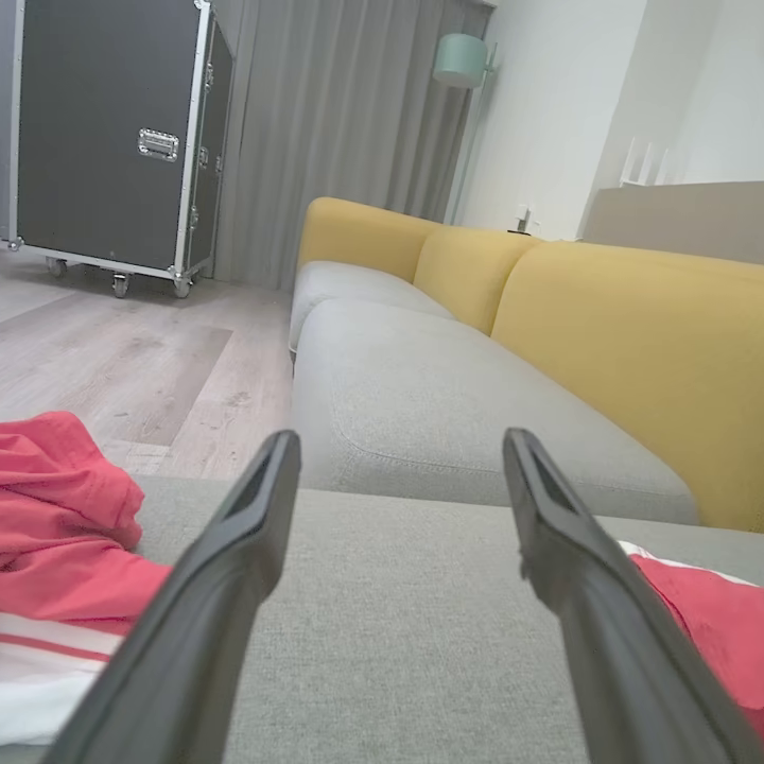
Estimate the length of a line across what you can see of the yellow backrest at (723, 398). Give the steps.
Physical size ≈ 42.1 cm
Edges: (699, 511), (753, 265)
Size in the image = √((753 − 699)² + (511 − 265)²) = 252 px
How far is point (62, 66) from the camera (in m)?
1.995
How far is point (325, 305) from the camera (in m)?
1.474
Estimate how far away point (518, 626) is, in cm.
30.8
